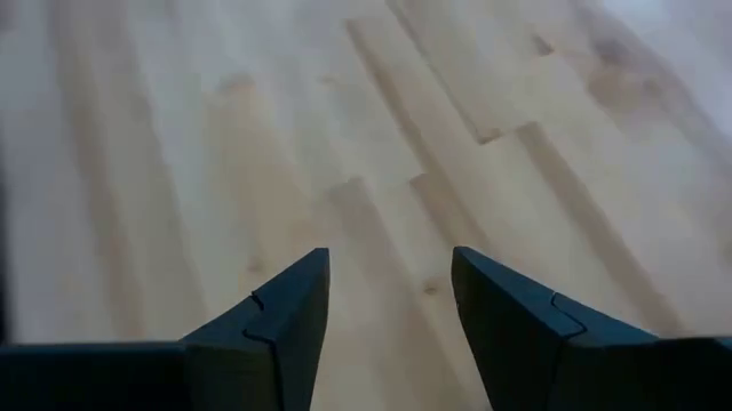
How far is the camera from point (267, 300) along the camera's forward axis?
72mm

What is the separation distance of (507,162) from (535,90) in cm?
6.2

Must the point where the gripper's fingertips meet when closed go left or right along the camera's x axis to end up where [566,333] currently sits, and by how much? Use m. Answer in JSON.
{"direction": "right", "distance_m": 0.022}

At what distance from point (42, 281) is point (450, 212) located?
30.4 cm

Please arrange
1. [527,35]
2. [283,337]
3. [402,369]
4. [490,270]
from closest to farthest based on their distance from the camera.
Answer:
[283,337] → [490,270] → [402,369] → [527,35]

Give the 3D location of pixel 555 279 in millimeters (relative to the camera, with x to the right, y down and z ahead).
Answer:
(119, 48, 231)

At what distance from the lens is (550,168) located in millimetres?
252

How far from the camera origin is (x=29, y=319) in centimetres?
26.9

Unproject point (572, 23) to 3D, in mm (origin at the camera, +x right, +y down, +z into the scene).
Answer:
(161, -138, 284)

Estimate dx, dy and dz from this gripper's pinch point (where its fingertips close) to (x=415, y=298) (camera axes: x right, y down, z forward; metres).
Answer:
(0.023, 0.043, 0.129)

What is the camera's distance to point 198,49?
1.069 feet

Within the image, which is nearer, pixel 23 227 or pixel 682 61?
pixel 682 61

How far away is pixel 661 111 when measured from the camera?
10.00 inches

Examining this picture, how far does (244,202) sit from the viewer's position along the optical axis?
10.81 inches

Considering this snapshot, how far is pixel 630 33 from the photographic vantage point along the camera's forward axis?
0.275 meters

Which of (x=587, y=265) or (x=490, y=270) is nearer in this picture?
(x=490, y=270)

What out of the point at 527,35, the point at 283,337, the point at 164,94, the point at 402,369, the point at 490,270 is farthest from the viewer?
the point at 164,94

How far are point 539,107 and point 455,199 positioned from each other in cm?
9.3

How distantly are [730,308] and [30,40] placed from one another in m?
0.594

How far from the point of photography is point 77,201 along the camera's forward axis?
294 millimetres

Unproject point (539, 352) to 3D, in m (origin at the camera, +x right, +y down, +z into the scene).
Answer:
(0.031, 0.026, 0.065)

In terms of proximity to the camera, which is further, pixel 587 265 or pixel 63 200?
pixel 63 200

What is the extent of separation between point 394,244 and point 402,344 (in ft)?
0.206

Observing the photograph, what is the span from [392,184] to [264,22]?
19.1 centimetres

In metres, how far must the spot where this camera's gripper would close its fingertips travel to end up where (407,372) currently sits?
0.145

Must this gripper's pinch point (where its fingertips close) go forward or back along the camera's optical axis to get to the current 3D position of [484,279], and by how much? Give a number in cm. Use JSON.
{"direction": "back", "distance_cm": 2.5}

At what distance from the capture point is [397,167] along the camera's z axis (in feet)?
0.876
